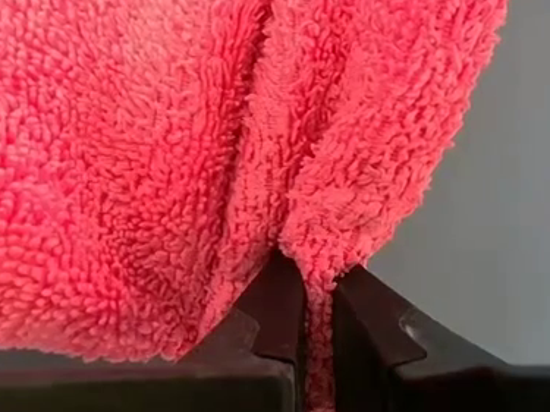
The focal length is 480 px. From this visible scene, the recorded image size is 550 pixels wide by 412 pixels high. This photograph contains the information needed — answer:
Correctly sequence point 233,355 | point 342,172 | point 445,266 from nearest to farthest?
point 233,355 < point 342,172 < point 445,266

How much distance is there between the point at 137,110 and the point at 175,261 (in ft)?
0.116

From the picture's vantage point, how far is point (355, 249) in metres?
0.090

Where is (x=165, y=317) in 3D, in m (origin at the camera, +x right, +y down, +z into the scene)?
(-0.025, 0.026, 0.110)

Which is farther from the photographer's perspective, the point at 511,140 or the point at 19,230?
the point at 511,140

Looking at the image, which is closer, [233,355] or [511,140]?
[233,355]

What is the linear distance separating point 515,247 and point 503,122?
0.148 feet

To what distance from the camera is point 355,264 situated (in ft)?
0.305

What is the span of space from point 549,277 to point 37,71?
186mm

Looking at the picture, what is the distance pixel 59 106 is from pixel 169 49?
2.7 centimetres

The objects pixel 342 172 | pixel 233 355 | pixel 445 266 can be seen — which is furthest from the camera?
pixel 445 266

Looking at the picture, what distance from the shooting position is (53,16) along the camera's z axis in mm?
97

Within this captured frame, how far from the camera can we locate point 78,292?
99 millimetres

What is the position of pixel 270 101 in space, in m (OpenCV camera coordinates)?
(-0.001, -0.023, 0.105)

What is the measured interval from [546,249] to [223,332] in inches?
6.20

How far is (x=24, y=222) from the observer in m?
0.094

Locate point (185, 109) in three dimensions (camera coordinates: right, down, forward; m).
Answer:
(-0.021, -0.022, 0.107)

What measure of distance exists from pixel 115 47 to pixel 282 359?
0.078m

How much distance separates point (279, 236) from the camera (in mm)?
102

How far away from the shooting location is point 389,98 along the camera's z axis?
91 millimetres

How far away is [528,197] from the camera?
0.564 ft

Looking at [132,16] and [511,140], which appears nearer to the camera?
[132,16]

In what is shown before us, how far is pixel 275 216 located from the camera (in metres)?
0.102
